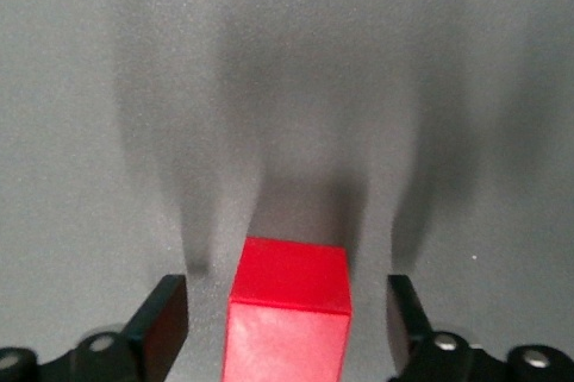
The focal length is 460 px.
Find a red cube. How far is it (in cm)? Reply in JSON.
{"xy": [288, 312], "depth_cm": 12.4}
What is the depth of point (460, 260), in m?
0.159
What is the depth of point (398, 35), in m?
0.139
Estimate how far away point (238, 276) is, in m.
0.135
